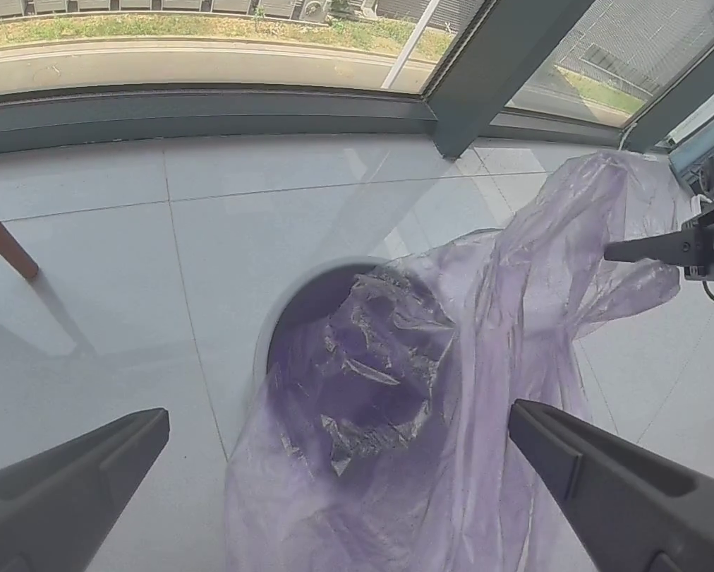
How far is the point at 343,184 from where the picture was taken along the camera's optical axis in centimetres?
67.7

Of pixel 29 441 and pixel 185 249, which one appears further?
pixel 185 249

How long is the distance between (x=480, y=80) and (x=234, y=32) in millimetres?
513

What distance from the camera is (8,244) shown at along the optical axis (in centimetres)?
29.3

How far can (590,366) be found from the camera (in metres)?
0.790

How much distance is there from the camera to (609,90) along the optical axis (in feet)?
3.612

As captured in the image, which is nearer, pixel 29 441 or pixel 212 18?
pixel 29 441

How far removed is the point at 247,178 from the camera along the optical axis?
1.949ft

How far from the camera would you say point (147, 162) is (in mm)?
523

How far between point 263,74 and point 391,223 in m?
0.380

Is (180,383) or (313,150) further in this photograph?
(313,150)

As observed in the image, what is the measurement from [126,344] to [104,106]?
1.271ft

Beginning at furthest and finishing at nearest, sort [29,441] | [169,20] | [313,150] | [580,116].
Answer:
[580,116] > [313,150] > [169,20] > [29,441]

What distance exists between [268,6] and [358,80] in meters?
0.280

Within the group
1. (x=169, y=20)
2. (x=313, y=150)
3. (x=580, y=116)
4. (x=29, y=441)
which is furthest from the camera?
(x=580, y=116)

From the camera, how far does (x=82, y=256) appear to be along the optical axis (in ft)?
1.423

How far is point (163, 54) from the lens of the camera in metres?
0.484

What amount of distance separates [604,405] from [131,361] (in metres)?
0.941

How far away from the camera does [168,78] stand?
52.6cm

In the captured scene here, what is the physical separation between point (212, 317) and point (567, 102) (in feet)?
4.331

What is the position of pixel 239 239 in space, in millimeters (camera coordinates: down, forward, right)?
(-70, 549, -182)

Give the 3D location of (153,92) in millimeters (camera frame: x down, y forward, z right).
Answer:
(-329, 521, -354)

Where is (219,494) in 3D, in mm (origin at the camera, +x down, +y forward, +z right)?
(264, 413, -165)
